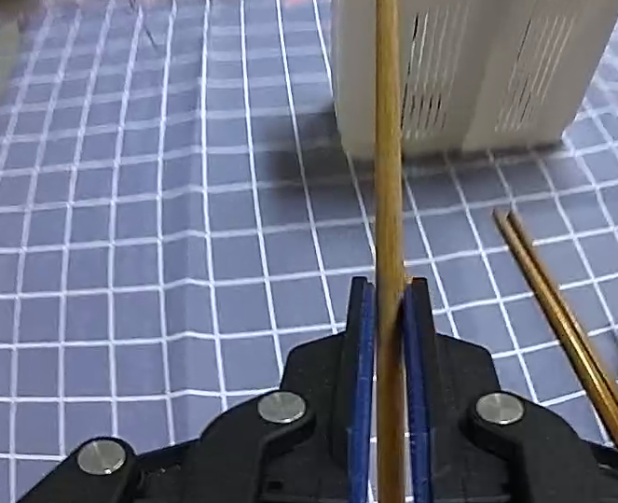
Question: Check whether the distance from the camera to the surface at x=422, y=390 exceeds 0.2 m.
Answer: no

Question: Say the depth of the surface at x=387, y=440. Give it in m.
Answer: 0.126 m

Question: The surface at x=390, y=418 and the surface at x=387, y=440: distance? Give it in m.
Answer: 0.006 m

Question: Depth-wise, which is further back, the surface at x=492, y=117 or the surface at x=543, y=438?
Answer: the surface at x=492, y=117

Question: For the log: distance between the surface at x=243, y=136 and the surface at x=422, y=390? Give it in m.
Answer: 0.254 m

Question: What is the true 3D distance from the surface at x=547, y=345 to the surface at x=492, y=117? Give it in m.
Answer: 0.123 m

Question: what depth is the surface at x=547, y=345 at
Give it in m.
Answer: 0.249 m

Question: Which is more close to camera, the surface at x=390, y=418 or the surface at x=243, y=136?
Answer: the surface at x=390, y=418

